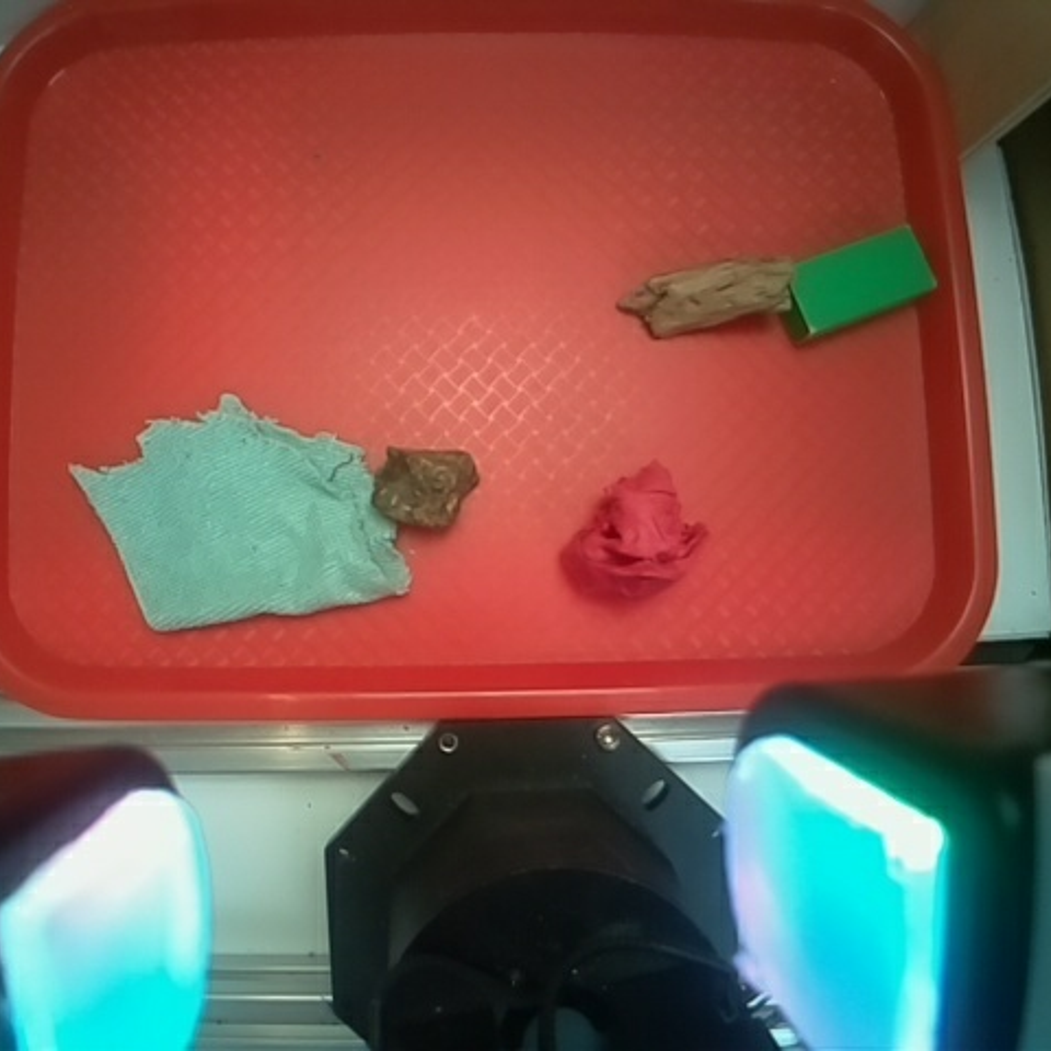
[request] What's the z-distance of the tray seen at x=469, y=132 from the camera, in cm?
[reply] 29.1 cm.
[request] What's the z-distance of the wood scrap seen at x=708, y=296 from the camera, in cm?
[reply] 27.6 cm.
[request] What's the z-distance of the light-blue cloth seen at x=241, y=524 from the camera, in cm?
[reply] 27.5 cm.
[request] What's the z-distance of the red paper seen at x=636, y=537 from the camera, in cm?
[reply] 23.9 cm.
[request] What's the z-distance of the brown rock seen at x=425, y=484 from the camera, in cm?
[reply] 26.1 cm.
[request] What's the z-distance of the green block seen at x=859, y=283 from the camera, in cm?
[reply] 28.2 cm.
